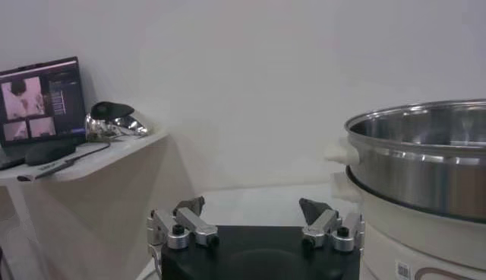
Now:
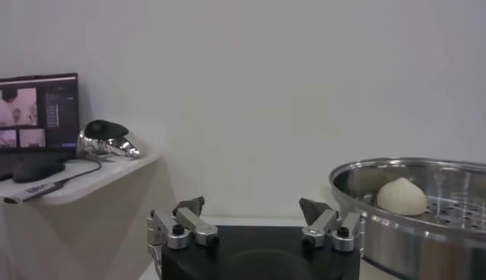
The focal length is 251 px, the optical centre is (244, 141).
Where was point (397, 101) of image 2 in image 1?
[412, 49]
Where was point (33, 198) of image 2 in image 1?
[45, 175]
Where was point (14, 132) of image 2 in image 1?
[24, 123]
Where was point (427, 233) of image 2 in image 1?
[458, 158]
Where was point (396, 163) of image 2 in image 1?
[417, 110]
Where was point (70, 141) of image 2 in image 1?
[78, 126]
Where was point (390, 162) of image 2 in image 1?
[411, 109]
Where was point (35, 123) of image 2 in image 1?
[43, 112]
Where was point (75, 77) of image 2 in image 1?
[75, 60]
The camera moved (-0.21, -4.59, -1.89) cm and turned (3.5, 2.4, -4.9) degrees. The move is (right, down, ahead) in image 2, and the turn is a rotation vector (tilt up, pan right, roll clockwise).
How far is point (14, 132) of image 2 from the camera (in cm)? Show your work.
In image 1: (24, 123)
Lens distortion: small
Without the rotation = (24, 123) rotated by (-3.5, -2.4, 4.9) degrees = (8, 118)
Parallax in y = 118 - 132 = -14 px
Pixels from centre = 118 - 141 = -23 px
Depth = (focal length * move down - pixels from centre * move ahead) / parallax = (251 * (-4.59) - (-23) * (-1.89)) / (-14) = (-1152.09 - 43.47) / (-14) = -1195.56 / (-14) = 85.4 cm
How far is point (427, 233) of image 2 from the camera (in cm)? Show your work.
In image 1: (458, 158)
Lens distortion: small
Without the rotation = (458, 158) rotated by (-3.5, -2.4, 4.9) degrees = (439, 190)
Parallax in y = 190 - 233 = -43 px
Pixels from centre = 190 - 141 = 49 px
Depth = (focal length * move down - pixels from centre * move ahead) / parallax = (251 * (-4.59) - 49 * (-1.89)) / (-43) = (-1152.09 - (-92.61)) / (-43) = -1059.48 / (-43) = 24.6 cm
